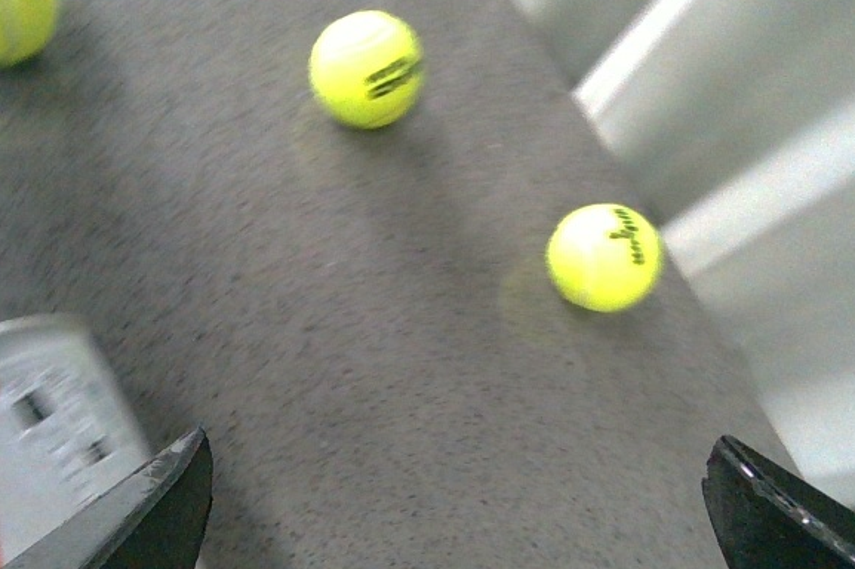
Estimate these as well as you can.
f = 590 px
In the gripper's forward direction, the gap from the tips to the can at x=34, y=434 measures 77 millimetres.
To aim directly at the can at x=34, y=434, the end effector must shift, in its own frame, down.
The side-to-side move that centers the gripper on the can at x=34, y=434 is 134 millimetres to the left.
